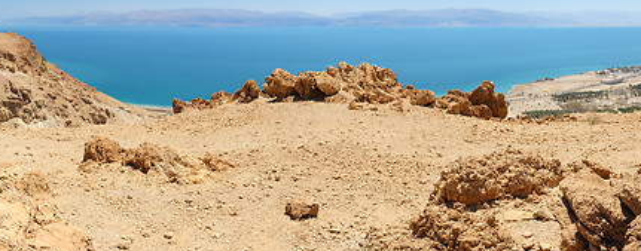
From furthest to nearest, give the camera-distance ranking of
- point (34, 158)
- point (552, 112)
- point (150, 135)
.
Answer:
point (552, 112), point (150, 135), point (34, 158)

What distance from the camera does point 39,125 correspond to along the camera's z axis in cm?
2865

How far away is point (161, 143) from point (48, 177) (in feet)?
15.3

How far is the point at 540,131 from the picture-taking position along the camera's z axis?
587 inches

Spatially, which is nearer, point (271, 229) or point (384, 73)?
point (271, 229)

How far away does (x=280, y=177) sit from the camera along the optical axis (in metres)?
11.7

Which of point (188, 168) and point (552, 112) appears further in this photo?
point (552, 112)

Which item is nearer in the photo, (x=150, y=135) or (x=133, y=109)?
(x=150, y=135)

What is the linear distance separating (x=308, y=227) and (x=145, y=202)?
294 cm

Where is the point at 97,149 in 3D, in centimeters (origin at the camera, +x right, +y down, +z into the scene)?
(-455, 48, 1176)

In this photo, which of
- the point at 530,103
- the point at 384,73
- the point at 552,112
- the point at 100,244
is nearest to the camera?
the point at 100,244

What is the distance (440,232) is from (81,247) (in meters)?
4.63

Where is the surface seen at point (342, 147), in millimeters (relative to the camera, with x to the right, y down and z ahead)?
(536, 531, 13532)

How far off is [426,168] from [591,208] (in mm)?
6727

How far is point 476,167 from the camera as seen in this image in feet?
30.2

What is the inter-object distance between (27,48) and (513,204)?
33876 millimetres

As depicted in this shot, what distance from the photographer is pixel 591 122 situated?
1680 cm

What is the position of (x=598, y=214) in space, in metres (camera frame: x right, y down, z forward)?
(2.66, 0.85, 5.36)

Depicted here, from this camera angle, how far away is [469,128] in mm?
15540

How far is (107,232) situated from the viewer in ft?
28.9

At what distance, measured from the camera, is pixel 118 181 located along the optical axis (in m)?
10.7

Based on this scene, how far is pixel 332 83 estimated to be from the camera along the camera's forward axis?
1954 centimetres

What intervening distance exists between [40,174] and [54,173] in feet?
3.46
